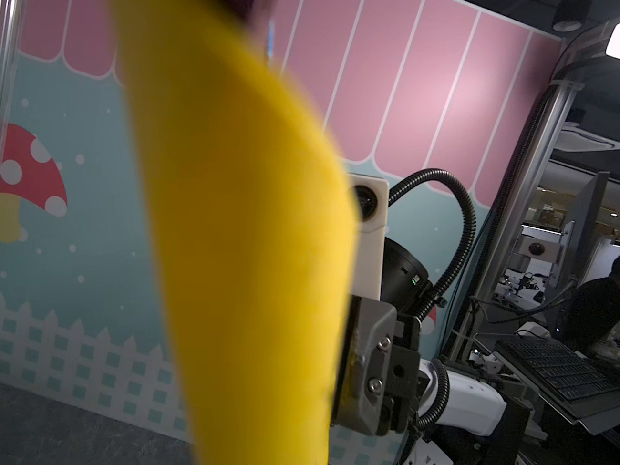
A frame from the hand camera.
From this vantage point, how far off is the point at column 24, row 51 (m)? Digits only. 0.531
Need the closer of the point at column 112, row 444 and the point at column 14, row 58 to the camera. point at column 112, row 444
The point at column 133, row 45 vs the point at column 441, row 325: is the first one farther from the camera? Yes or no? no
Need depth of the point at column 588, row 373 from the camera. (Unit: m) Digits only. 0.760
